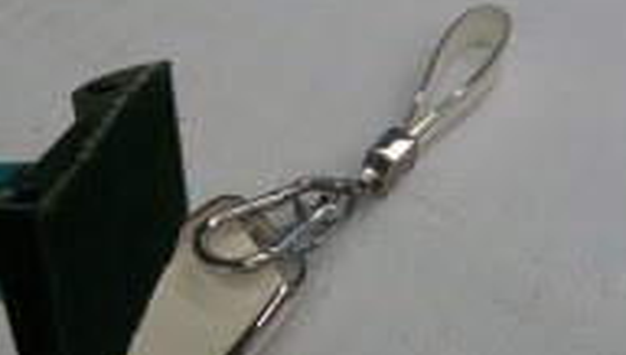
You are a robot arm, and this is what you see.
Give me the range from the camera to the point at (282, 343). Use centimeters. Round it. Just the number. 19
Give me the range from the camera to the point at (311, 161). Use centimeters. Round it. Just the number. 23
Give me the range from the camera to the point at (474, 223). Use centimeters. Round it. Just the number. 21
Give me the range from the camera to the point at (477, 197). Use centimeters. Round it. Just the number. 22
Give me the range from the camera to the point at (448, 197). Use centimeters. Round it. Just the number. 22
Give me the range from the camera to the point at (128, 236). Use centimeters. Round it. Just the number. 9
